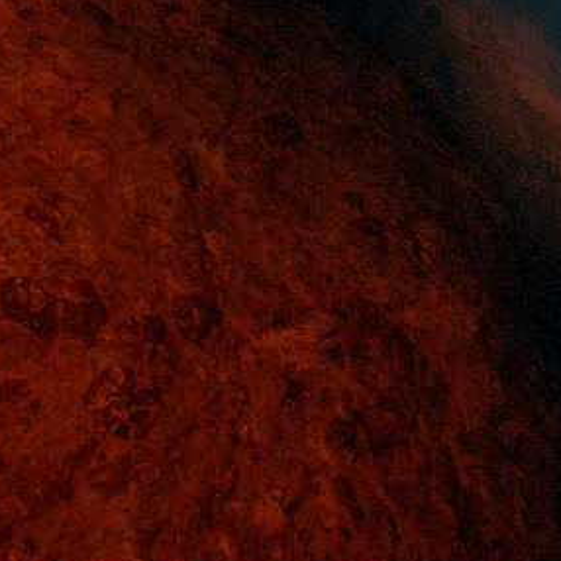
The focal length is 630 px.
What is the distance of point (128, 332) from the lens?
2.01 m

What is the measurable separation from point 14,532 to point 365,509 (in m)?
1.32

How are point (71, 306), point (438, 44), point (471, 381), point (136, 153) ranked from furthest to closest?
point (438, 44), point (471, 381), point (136, 153), point (71, 306)

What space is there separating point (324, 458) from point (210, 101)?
1720mm

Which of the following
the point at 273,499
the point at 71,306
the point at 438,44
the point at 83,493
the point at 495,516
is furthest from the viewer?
the point at 438,44

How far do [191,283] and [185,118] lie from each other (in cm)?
88

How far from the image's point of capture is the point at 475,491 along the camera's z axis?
2961 millimetres

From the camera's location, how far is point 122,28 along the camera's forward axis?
9.14ft

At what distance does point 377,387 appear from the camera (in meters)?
2.78

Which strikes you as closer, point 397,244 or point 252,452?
point 252,452

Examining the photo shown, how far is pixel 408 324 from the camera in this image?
3.05m

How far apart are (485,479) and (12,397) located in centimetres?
222

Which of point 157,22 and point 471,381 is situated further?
point 471,381

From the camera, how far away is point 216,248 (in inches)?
100

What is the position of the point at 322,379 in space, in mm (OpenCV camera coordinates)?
(151, 386, 2576)

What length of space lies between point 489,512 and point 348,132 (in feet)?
6.75

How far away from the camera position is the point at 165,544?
5.90ft

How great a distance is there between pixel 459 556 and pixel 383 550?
0.53m

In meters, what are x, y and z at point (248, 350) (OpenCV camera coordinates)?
(-0.13, 0.25, 2.35)

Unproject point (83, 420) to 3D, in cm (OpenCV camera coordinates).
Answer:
(-57, 40, 175)

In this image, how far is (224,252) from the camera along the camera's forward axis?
258cm

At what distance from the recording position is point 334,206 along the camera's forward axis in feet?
10.4

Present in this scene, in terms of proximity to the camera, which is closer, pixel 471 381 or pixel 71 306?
pixel 71 306
